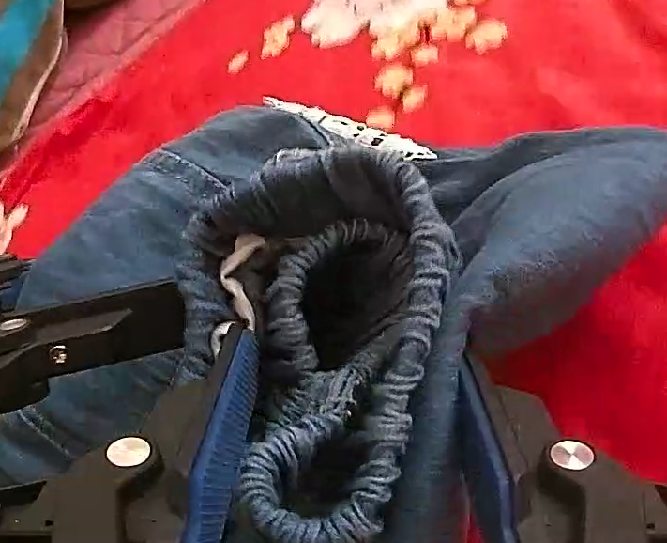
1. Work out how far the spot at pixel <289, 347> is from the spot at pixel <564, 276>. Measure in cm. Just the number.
5.9
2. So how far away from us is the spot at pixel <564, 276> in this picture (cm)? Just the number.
11.3
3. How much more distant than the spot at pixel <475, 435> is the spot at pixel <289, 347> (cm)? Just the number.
2.9
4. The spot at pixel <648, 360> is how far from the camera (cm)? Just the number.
15.5
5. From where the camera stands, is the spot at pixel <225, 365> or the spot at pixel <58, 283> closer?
spot at pixel <225, 365>
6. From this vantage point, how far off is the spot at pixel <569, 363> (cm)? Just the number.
16.9
